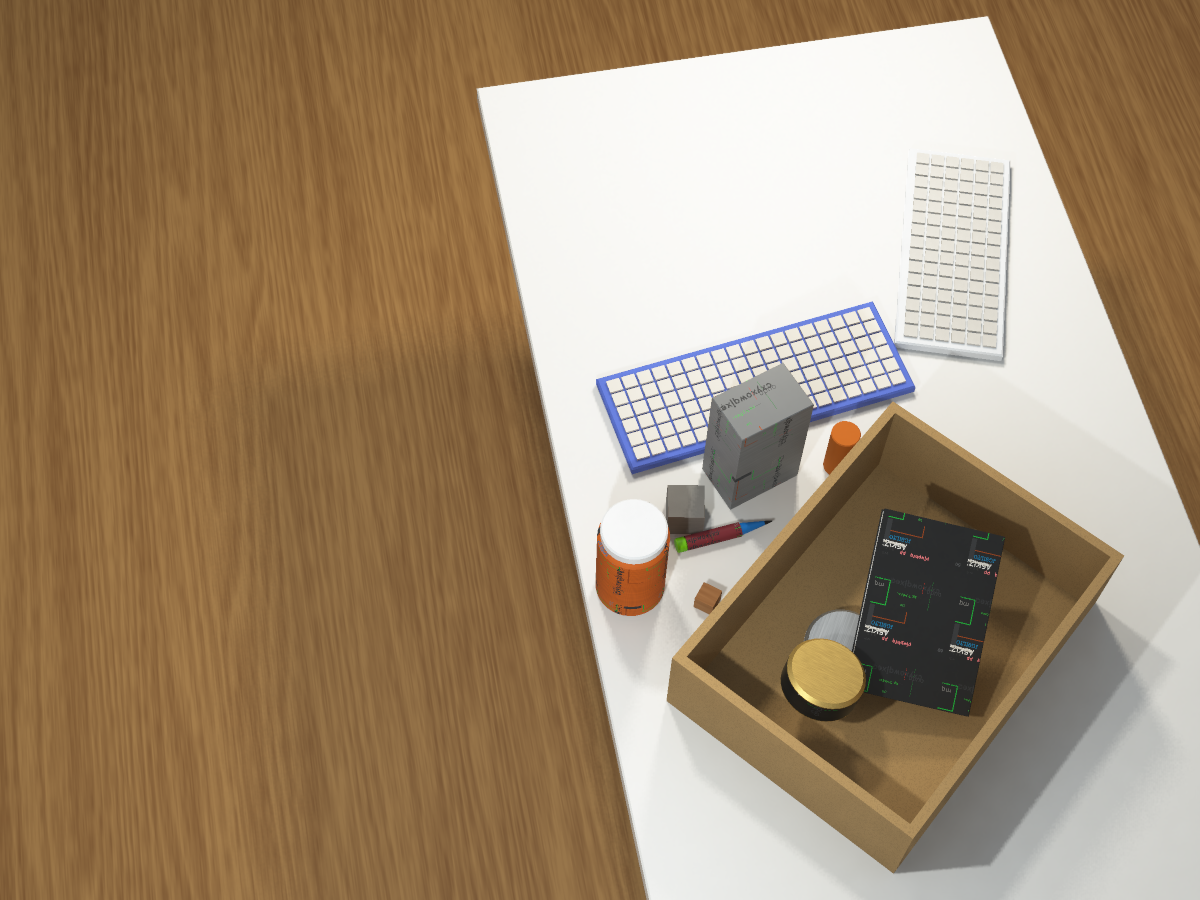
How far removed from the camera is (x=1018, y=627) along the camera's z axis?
79.30 inches

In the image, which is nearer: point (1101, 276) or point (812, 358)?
point (812, 358)

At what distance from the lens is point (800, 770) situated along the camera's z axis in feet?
6.057

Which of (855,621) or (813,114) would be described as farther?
(813,114)

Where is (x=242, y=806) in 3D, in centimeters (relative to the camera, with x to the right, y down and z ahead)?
(-51.4, 51.3, 260.2)

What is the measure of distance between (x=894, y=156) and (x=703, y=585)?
678mm

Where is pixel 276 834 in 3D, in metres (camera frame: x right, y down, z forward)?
(-0.462, 0.549, 2.583)

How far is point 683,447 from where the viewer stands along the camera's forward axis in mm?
2107

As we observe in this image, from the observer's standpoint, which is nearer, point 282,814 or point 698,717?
point 698,717

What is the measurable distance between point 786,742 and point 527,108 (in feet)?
3.162

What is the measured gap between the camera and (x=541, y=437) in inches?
114.54

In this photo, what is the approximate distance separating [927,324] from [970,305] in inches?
2.49

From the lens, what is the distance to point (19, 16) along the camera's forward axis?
332.6cm

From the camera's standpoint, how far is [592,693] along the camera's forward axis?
269.6 centimetres

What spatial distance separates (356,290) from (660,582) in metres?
1.243

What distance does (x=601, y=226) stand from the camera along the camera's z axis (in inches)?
89.65

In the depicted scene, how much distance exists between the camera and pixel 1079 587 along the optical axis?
2013mm
